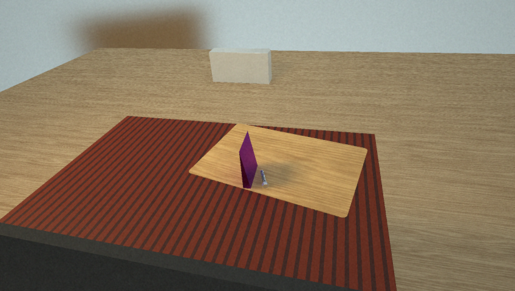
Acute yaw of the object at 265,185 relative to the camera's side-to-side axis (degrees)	82
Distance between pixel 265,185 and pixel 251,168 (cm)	7.9
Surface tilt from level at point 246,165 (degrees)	80
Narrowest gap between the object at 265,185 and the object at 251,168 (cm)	1.9
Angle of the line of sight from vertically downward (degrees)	56
